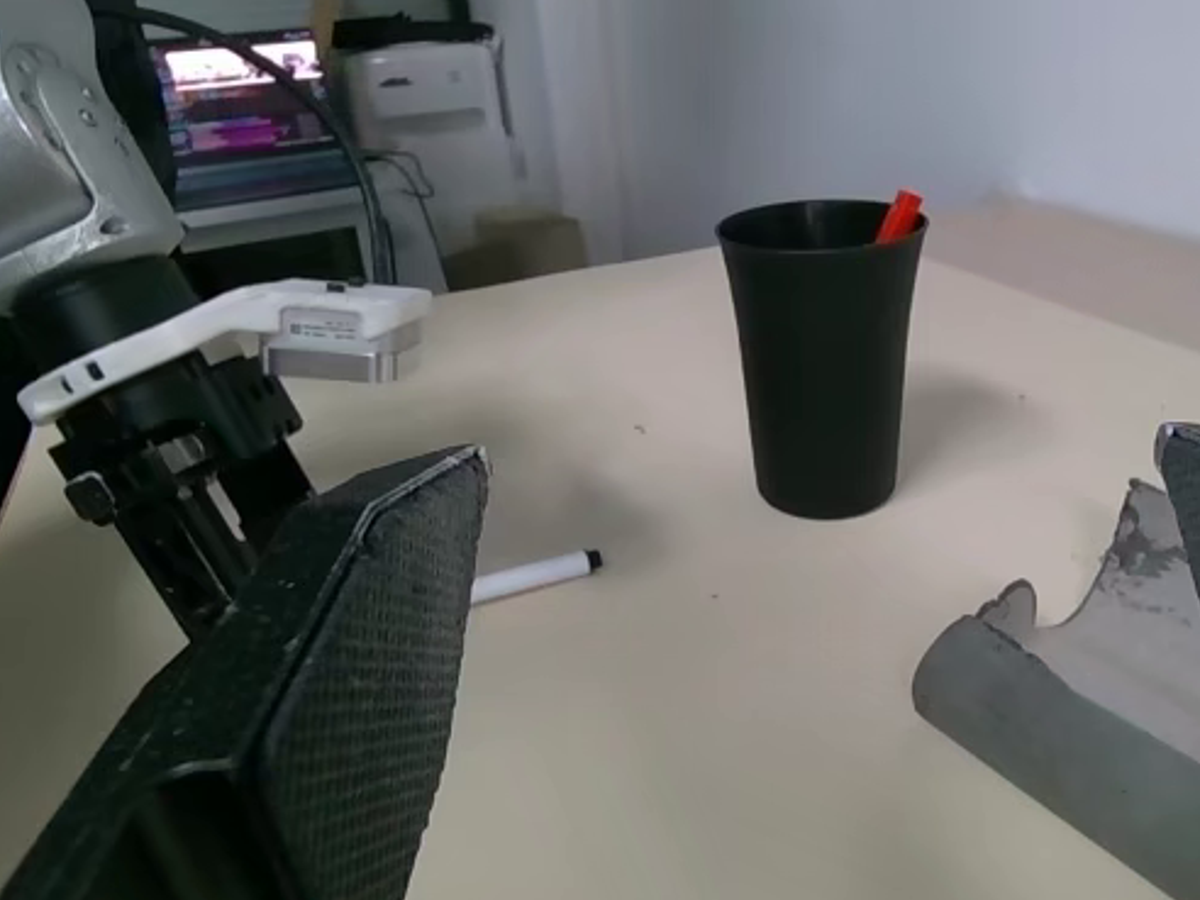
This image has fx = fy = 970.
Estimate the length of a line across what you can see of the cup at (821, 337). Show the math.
Real size ≈ 13.4 cm
Edges: (821, 201), (821, 518)
Size in pixels = 518 - 201 = 317 px
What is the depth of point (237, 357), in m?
0.28
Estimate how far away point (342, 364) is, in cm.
27.3
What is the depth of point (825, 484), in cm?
38.7
